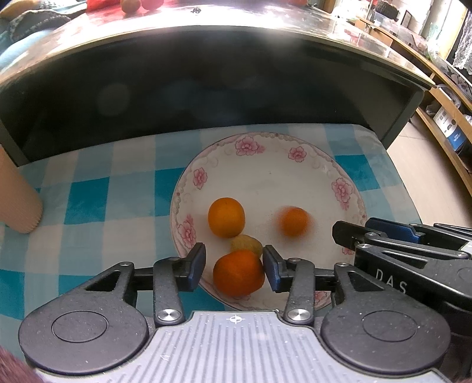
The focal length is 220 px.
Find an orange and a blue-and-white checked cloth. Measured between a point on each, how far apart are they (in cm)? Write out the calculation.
Orange: at (227, 220), depth ≈ 18.0 cm
Blue-and-white checked cloth: at (105, 197), depth ≈ 21.3 cm
Offset in the image plane ≈ 13.7 cm
Depth offset = 21.3 - 18.0 = 3.3 cm
Distance = sqrt(offset in the image plane^2 + depth offset^2) = sqrt(13.7^2 + 3.3^2) = 14.1 cm
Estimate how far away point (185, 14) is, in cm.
16.4
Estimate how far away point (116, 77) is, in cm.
16.9
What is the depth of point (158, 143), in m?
0.250
